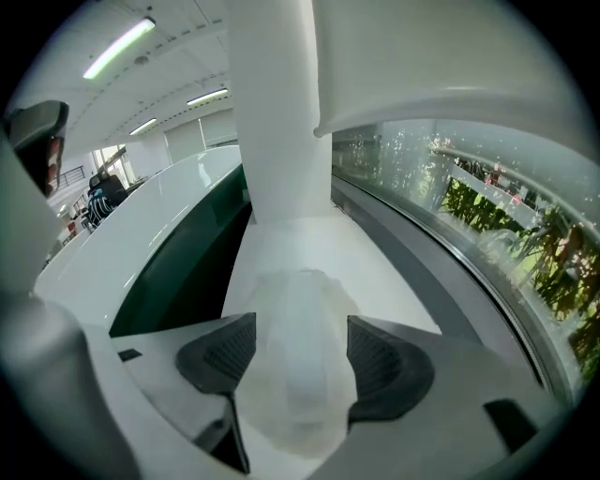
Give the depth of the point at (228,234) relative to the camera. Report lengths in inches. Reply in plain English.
The depth at the point at (228,234) is 13.7 inches.

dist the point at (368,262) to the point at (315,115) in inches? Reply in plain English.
The straight-line distance between the point at (368,262) and the point at (315,115) is 12.0 inches.

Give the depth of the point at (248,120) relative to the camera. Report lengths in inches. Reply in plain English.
In this image, the depth of the point at (248,120) is roughly 8.9 inches.

